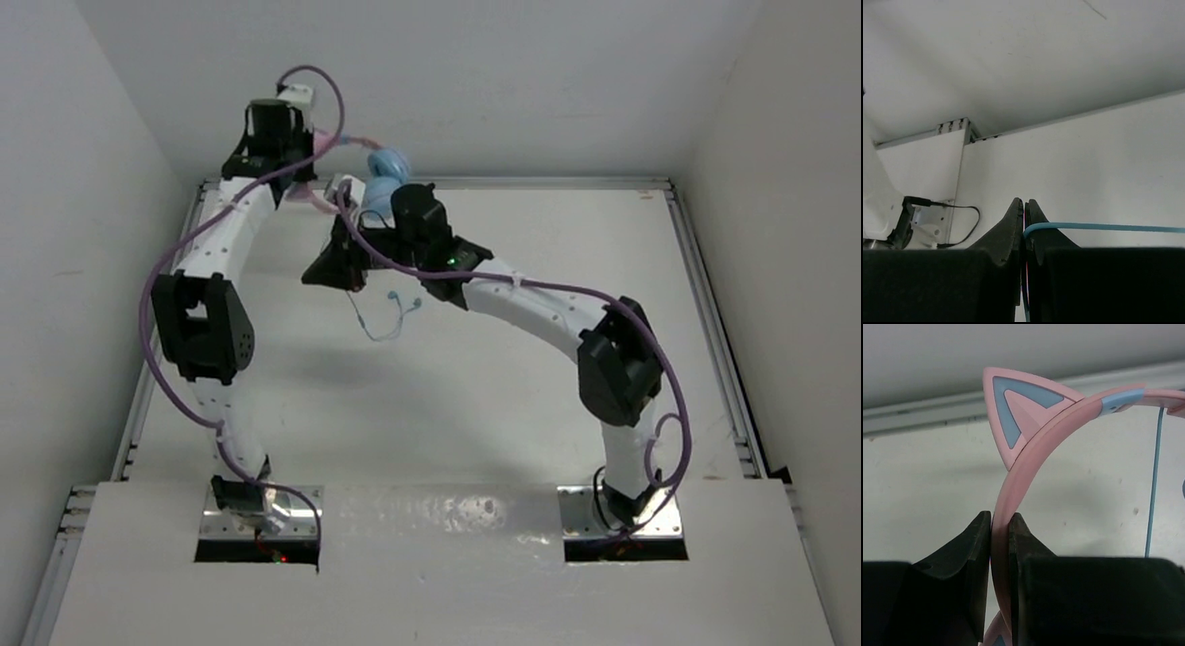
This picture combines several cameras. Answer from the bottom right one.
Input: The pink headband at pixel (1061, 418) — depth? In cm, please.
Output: 13.6 cm.
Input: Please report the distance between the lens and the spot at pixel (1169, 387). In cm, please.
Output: 41.1 cm.
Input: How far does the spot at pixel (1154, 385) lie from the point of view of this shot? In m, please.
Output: 0.413 m.
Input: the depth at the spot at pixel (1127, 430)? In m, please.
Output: 0.388 m.
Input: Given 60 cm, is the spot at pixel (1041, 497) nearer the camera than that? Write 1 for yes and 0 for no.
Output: 1
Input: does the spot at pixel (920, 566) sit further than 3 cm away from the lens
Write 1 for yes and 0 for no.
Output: 1
